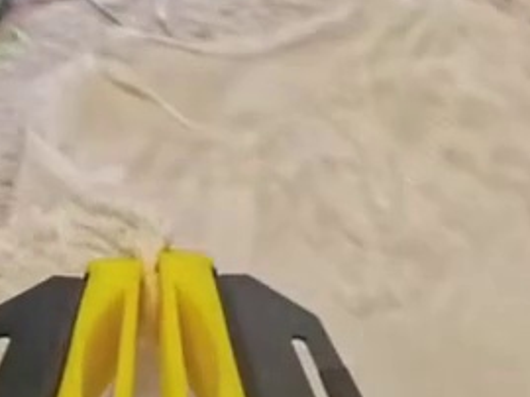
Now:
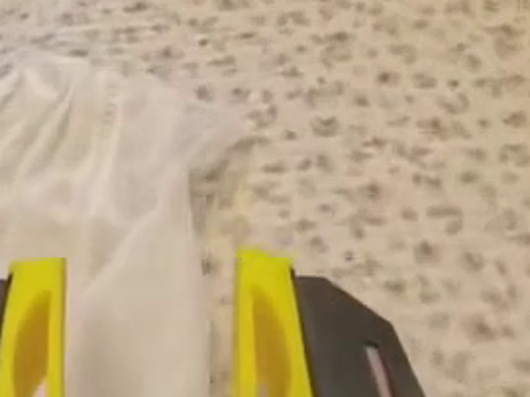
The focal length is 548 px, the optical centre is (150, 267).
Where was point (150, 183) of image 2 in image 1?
[509, 71]
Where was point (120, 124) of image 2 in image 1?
[482, 37]
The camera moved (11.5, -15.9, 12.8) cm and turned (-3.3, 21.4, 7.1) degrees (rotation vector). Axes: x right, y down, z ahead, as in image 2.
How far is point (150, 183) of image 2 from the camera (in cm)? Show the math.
Same point in image 1: (509, 71)
Lens distortion: too large to triangulate
Depth by eye ≈ 31.0 cm
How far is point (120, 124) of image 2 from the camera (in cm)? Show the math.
Same point in image 1: (482, 37)
Lens distortion: too large to triangulate
Depth by eye ≈ 33.0 cm
